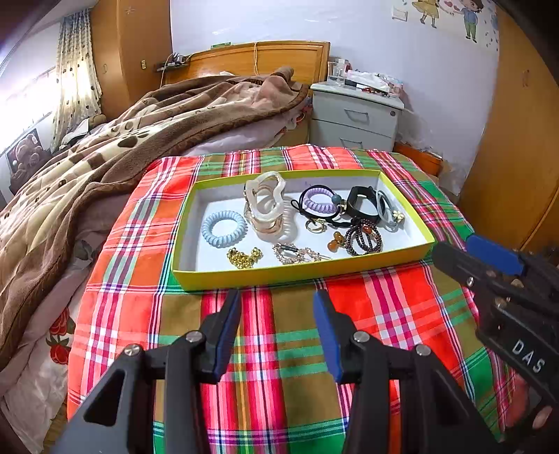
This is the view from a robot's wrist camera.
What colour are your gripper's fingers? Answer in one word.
Black
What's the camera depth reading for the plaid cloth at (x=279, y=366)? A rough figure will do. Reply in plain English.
The scene depth at the plaid cloth at (x=279, y=366) is 15 centimetres.
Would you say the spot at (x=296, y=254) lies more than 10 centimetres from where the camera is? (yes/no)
yes
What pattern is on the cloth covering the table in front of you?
The cloth has a plaid pattern of crossing stripes.
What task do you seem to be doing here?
Picking or sorting small accessories
